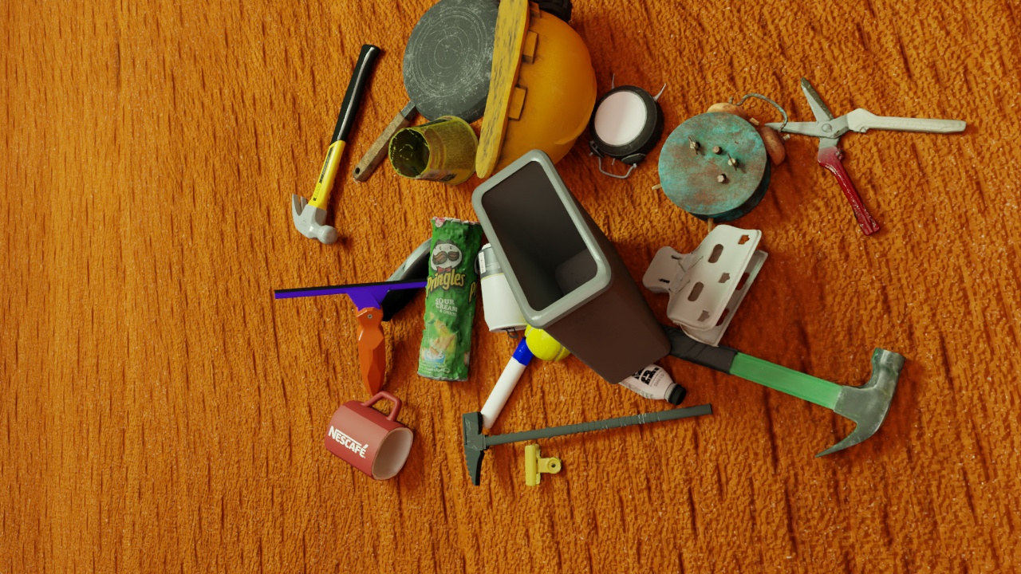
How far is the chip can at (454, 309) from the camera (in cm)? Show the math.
Edges: (457, 218), (443, 380)
Actual size across the line of sight ~ 22.4 cm
Size in pixels = sqrt((457 - 443)**2 + (380 - 218)**2) = 163 px
Focal length ~ 730 px
Distance from the camera = focal length * actual size / size in pixels = 730 * 22.4 / 163 = 100.3 cm
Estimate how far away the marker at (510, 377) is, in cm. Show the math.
Edges: (528, 347), (481, 427)
Actual size across the line of sight ~ 12.4 cm
Size in pixels = sqrt((528 - 481)**2 + (427 - 347)**2) = 93 px
Distance from the camera = focal length * actual size / size in pixels = 730 * 12.4 / 93 = 97.3 cm
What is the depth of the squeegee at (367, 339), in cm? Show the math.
Edges: (275, 290), (409, 290)
Actual size across the line of sight ~ 19.4 cm
Size in pixels = 409 - 275 = 134 px
Distance from the camera = focal length * actual size / size in pixels = 730 * 19.4 / 134 = 105.7 cm
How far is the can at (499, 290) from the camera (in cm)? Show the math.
Edges: (478, 252), (517, 337)
Actual size across the line of sight ~ 12.4 cm
Size in pixels = sqrt((517 - 478)**2 + (337 - 252)**2) = 94 px
Distance from the camera = focal length * actual size / size in pixels = 730 * 12.4 / 94 = 96.3 cm
